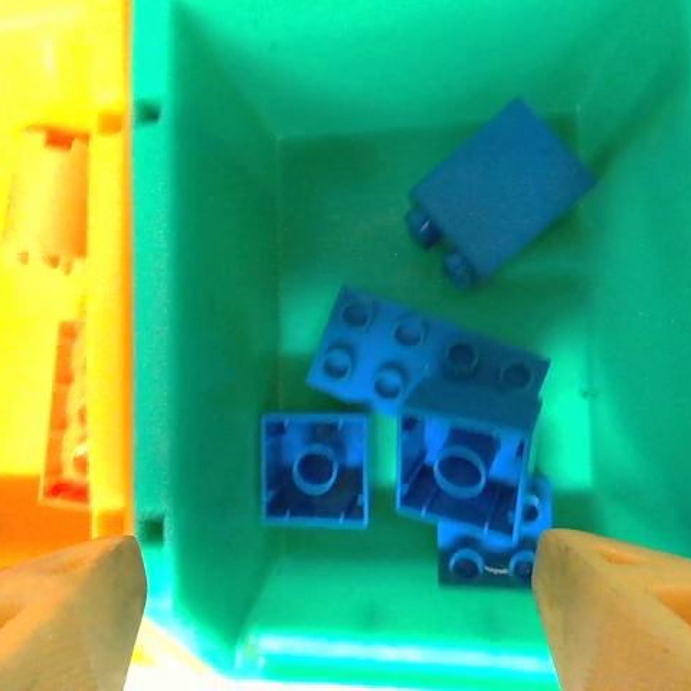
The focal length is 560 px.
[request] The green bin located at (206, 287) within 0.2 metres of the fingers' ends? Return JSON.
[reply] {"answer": true}
